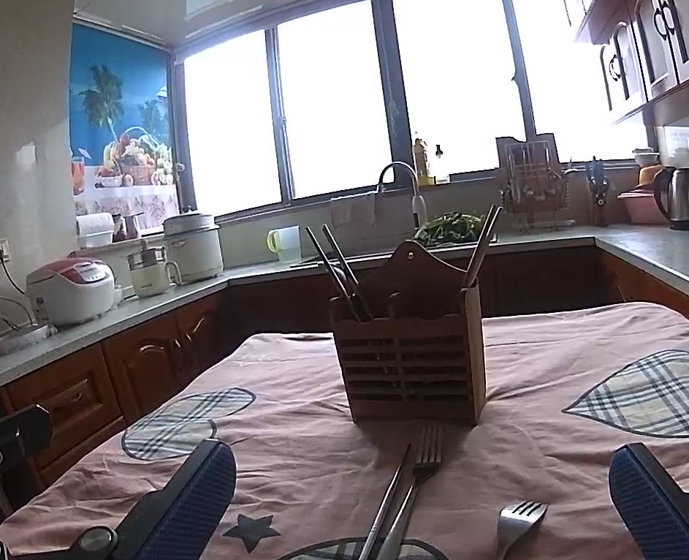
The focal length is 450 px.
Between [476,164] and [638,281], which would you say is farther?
[476,164]

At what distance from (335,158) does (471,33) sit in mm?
1000

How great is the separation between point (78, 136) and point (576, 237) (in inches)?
87.58

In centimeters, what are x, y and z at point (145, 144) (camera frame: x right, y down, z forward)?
(-116.6, -78.3, 234.3)

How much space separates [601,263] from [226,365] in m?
1.158

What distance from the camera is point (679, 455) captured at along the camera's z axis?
26.2 centimetres

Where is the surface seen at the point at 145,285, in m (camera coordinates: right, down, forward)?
(-0.821, 0.010, 1.718)

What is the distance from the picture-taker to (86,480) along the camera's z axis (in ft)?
1.328

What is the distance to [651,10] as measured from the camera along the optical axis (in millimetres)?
1003

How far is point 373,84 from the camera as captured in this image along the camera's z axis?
2268 mm

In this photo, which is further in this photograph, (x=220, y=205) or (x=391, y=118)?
(x=220, y=205)

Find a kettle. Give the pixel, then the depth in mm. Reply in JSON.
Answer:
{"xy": [684, 196], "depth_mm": 1219}

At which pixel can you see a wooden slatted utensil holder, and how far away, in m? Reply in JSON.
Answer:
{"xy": [414, 364], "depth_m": 0.441}

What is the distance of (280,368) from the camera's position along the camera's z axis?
2.314 ft

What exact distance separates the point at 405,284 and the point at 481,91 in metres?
1.974

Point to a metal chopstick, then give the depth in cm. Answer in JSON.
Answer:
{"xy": [370, 543], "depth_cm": 27.5}

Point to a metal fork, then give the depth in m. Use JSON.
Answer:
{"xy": [410, 503], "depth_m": 0.316}

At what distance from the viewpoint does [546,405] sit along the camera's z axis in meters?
0.424

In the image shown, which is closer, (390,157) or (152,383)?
(152,383)

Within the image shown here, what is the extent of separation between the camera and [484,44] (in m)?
2.049

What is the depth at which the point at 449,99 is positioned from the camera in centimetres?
215.3
